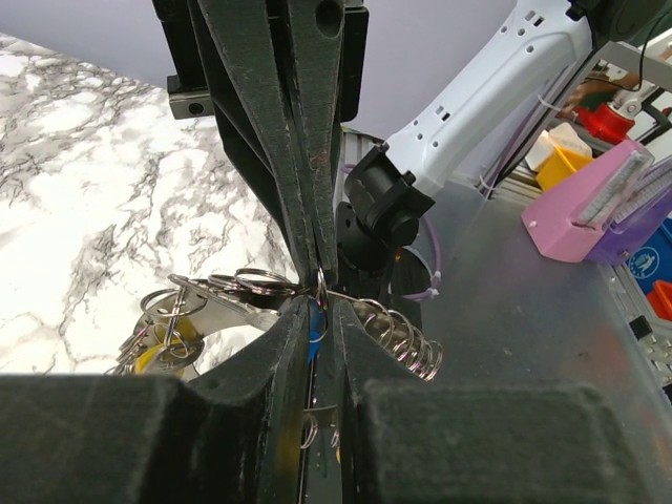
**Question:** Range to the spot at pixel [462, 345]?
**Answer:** It's roughly 0.494 meters from the lens.

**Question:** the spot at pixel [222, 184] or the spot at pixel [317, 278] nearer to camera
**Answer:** The closer one is the spot at pixel [317, 278].

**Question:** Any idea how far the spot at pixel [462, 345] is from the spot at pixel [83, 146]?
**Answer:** Looks like 0.517 meters.

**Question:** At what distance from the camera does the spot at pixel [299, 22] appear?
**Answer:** About 0.115 meters from the camera.

